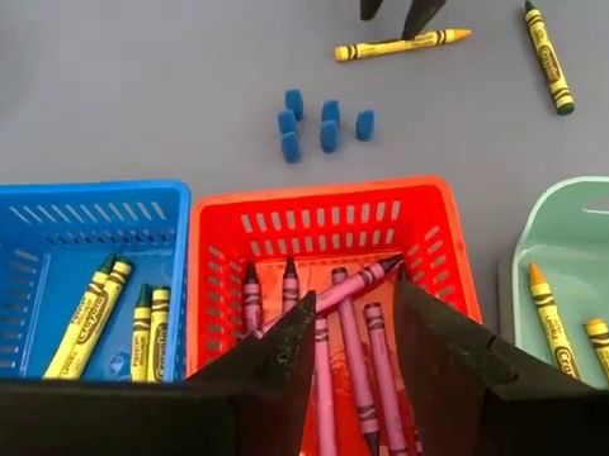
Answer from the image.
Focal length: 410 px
The green tray at (589, 222) is at a depth of 19 cm.
distance from the red tray at (320, 228) to the green tray at (589, 222) is roughly 13 cm
Point (438, 405) is at a depth of 7 cm.
Relative to the camera, the blue tray at (48, 217) sits at a depth of 20 cm.
Point (310, 27) lies at a distance from point (419, 151) of about 12 cm.
The camera is separated from the red tray at (320, 228) by 20 cm.
From the blue tray at (48, 217) to point (438, 405) it is 20 cm.
Measured in 3D, the distance from point (258, 134) to point (411, 188) is 12 cm.
